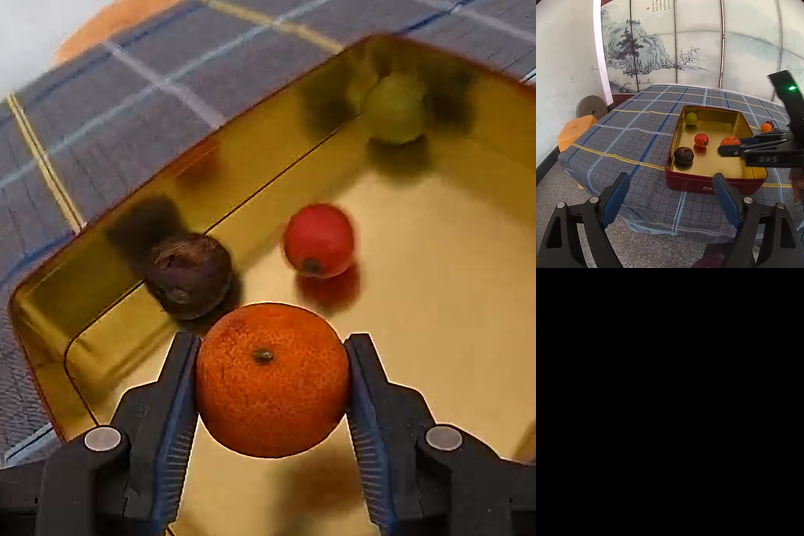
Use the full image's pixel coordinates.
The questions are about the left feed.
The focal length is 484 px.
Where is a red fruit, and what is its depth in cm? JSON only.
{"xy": [317, 240], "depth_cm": 19.4}
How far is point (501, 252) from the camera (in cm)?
19.8
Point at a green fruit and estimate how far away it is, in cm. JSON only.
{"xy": [395, 108], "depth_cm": 23.6}
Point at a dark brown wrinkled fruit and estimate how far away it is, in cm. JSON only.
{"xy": [188, 276], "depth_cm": 19.8}
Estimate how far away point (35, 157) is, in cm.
33.5
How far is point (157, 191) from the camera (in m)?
0.209
